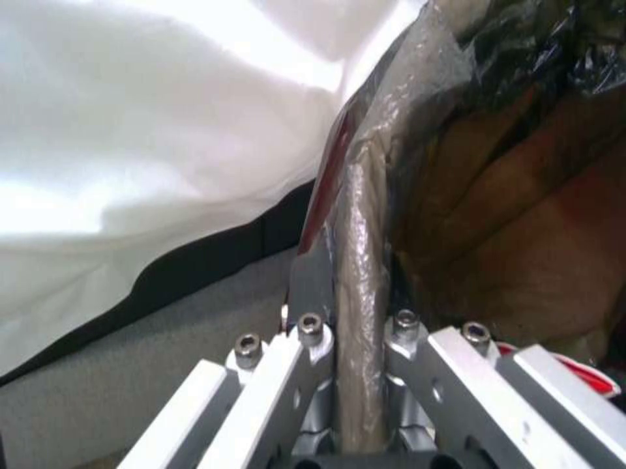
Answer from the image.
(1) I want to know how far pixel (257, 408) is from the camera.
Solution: The depth is 7.5 cm.
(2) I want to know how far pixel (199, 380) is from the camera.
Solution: The depth is 8.4 cm.
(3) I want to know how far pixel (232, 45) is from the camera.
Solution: The depth is 19.0 cm.
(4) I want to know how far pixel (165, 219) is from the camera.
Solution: The depth is 22.0 cm.
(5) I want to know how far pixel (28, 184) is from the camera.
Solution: The depth is 17.7 cm.
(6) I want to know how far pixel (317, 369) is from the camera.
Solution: The depth is 9.8 cm.
